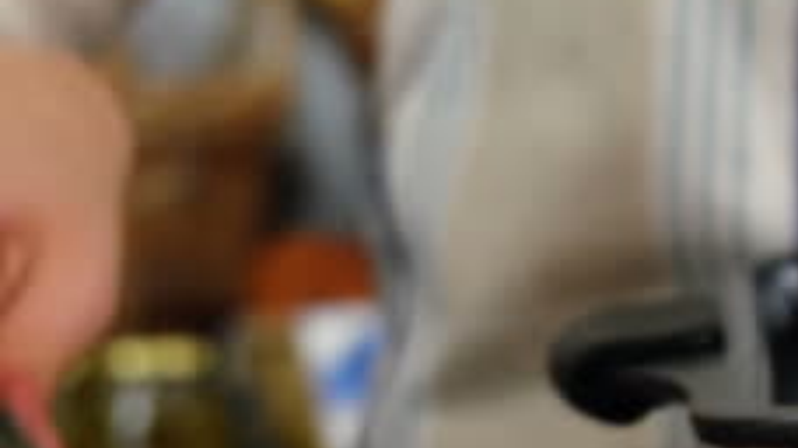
For point (579, 96) versus the dark handle grip @ (635, 355), the deeper object is point (579, 96).
Going straight from the dark handle grip @ (635, 355) to point (484, 250) covers 23.2 cm.
From where the picture was taken, point (484, 250) is about 96.2 cm away.
Point (512, 295) lies at roughly 95.8 cm from the camera.
Going straight from point (519, 316) to point (579, 96) covers 6.3 cm.
